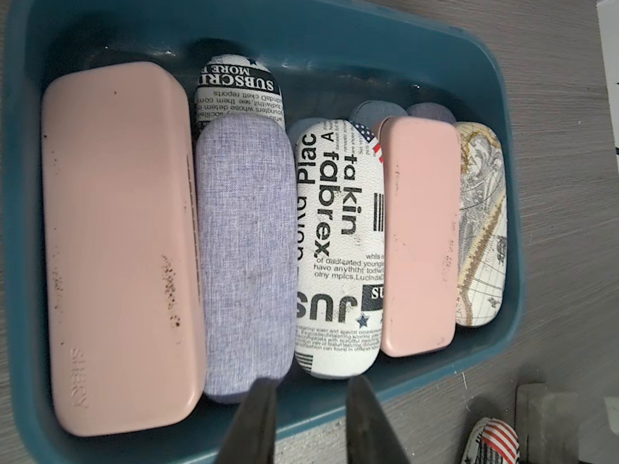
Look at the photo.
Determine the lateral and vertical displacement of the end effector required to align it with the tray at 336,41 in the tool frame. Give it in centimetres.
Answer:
2.6 cm to the right, 5.8 cm up
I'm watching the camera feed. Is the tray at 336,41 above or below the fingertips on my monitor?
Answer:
above
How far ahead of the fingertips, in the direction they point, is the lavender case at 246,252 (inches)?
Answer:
4.2 in
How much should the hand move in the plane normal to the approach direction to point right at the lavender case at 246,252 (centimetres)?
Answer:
3.2 cm to the left, 3.1 cm down
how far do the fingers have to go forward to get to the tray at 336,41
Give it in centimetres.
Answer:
24.2 cm
